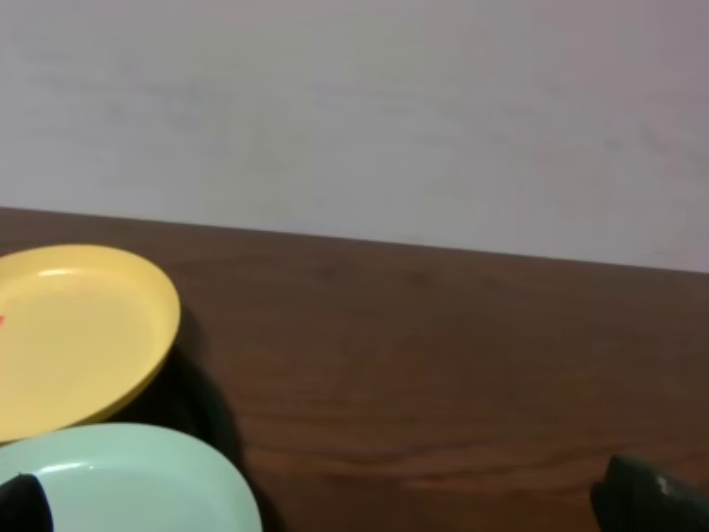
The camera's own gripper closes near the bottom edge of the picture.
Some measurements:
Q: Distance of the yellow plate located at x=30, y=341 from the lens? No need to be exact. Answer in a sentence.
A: I'd say 15 inches.
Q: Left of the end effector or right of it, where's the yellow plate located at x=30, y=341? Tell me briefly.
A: Hmm, left.
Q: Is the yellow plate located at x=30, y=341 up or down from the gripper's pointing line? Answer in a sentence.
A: Move down.
